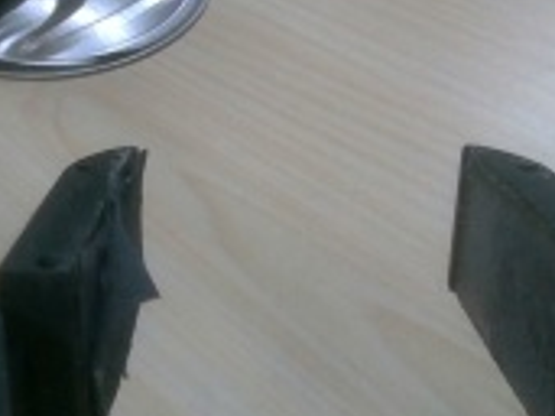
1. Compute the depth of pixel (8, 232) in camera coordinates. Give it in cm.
I'd estimate 24.1 cm.
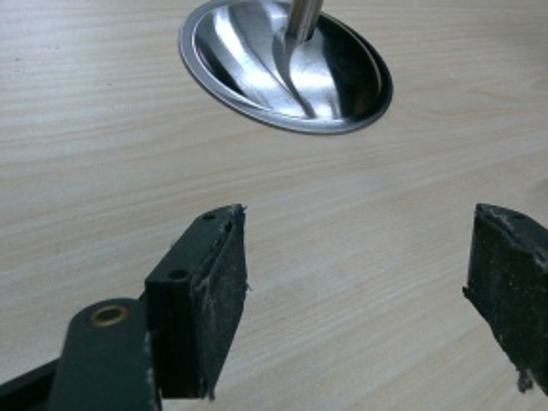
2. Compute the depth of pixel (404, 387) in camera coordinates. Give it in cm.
I'd estimate 16.3 cm.
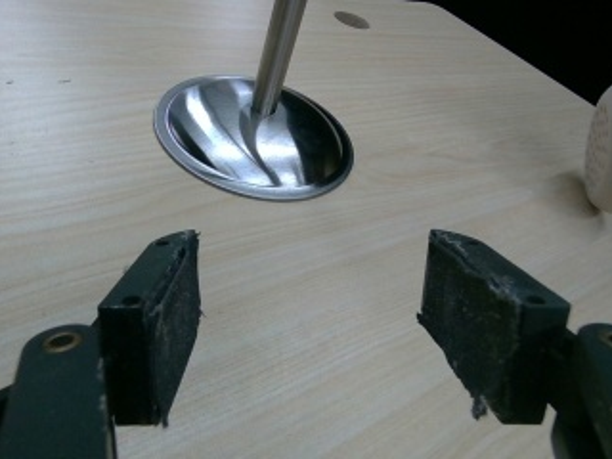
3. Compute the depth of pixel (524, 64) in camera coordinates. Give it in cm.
I'd estimate 62.0 cm.
